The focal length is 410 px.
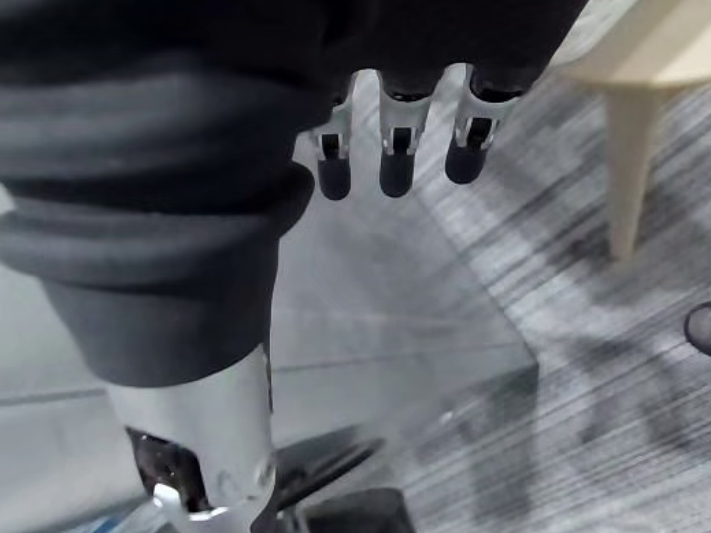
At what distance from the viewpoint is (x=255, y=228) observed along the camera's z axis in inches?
2.23

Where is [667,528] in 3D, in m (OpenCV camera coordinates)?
(0.371, 0.311, 0.495)

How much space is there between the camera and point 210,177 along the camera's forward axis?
49mm

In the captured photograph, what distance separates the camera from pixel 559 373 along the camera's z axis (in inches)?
22.36

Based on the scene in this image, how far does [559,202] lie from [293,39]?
62.1 cm

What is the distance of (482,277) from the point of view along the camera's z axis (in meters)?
0.631

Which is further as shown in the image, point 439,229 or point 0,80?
point 439,229

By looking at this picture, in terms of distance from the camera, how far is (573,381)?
21.97 inches

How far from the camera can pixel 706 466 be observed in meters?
0.483

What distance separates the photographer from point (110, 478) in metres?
0.131

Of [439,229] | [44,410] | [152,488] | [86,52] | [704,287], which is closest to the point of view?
[86,52]

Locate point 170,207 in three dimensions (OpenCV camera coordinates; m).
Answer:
(-0.023, -0.007, 0.050)

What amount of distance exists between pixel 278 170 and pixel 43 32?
28mm

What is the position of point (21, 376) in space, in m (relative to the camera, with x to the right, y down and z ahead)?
(-0.104, 0.034, 0.123)

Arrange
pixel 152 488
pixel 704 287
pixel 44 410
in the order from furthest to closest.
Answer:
pixel 704 287, pixel 44 410, pixel 152 488

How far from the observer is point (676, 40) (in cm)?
16.8

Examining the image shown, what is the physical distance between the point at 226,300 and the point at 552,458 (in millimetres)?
630

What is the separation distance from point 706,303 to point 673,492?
0.227 m

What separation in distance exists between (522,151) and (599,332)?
27.6cm

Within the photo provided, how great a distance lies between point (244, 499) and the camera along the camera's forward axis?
0.081m

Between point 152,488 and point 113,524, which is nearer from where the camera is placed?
point 152,488

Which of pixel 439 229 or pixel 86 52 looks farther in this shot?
pixel 439 229

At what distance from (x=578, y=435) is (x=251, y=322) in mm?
612
